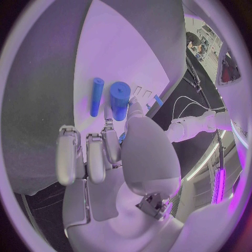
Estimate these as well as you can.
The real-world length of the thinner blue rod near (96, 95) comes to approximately 5 cm.
